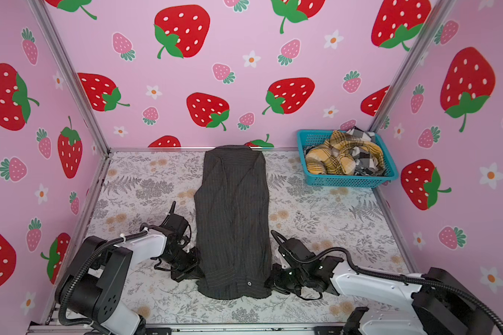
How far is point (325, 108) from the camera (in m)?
1.110
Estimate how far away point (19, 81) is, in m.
0.746
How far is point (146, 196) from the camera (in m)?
1.079
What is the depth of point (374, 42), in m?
0.906
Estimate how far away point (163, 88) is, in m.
1.041
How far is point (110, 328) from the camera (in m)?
0.548
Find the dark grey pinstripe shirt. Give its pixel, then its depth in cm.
(230, 198), 105.5 cm
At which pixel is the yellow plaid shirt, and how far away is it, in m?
(355, 150), 1.075 m
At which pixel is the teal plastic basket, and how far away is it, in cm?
(390, 174), 104.2 cm
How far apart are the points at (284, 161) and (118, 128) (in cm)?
74.5
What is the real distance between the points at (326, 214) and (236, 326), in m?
0.516
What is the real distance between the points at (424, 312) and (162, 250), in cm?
52.5
